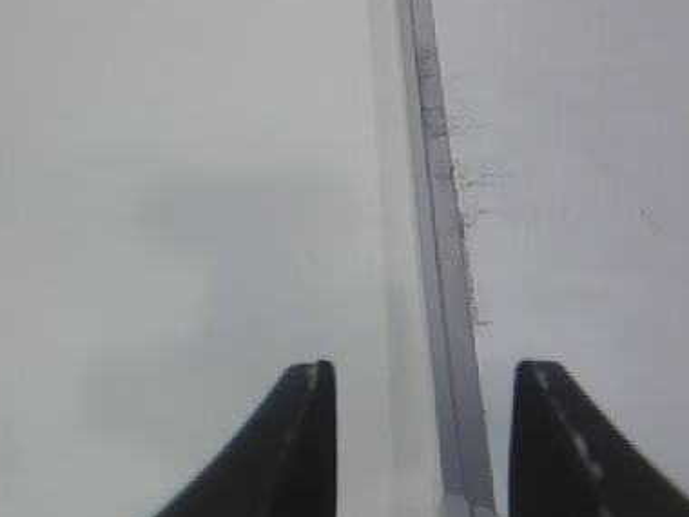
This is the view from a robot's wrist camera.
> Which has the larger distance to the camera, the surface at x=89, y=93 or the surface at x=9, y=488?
the surface at x=89, y=93
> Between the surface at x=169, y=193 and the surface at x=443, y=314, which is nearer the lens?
the surface at x=443, y=314
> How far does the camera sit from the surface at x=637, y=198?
~36.6 cm
